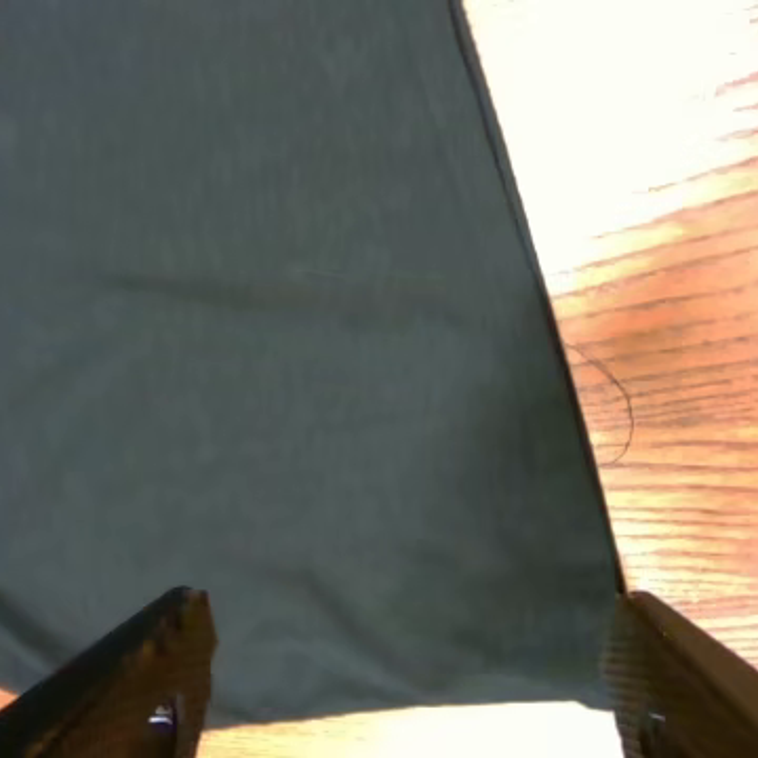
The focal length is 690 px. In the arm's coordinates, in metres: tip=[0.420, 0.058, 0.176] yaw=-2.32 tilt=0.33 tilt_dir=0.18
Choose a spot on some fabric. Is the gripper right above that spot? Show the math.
Fabric: at (152, 356)
Going straight down, the gripper lands at: (532, 359)
Offset right in the picture ≈ -0.175 m
Offset up in the picture ≈ -0.010 m
Picture right, in the arm's axes = (cos(yaw), sin(yaw)) = (cos(-2.32), sin(-2.32)) = (-0.681, -0.732)
Picture up, in the arm's axes = (-sin(yaw), cos(yaw)) = (0.732, -0.681)
Move = offset right * picture right + offset up * picture up = -0.175 * (-0.681, -0.732) + (-0.010) * (0.732, -0.681) = (0.112, 0.135) m
Target = tip + move = (0.420, 0.058) + (0.112, 0.135) = (0.532, 0.193) m
Length of the move = sqrt(0.112^2 + 0.135^2) = 0.175 m
Lined up (within 0.02 m)? 0.175 >= 0.02, so no
